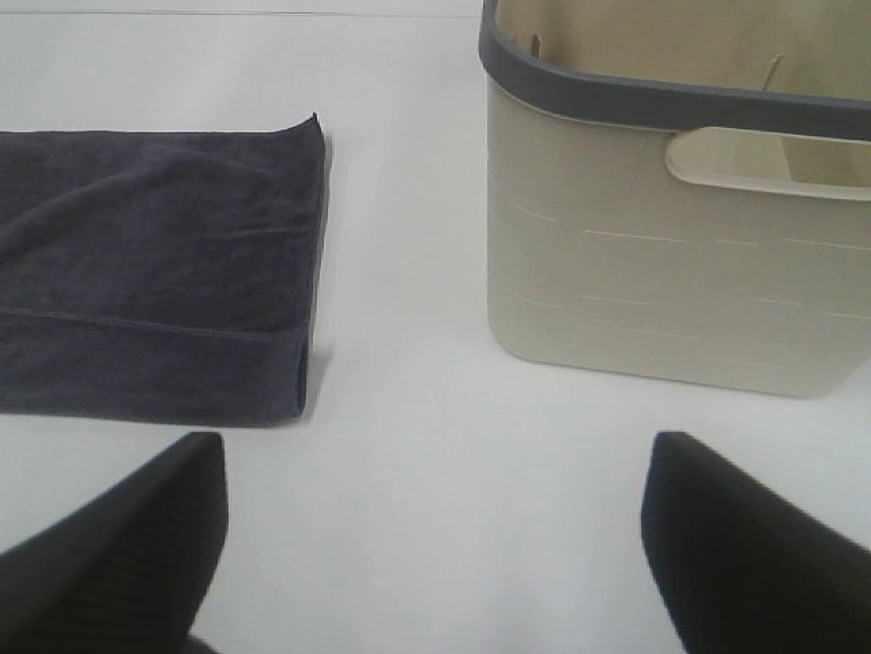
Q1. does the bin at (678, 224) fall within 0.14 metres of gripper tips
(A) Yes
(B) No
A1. (B) No

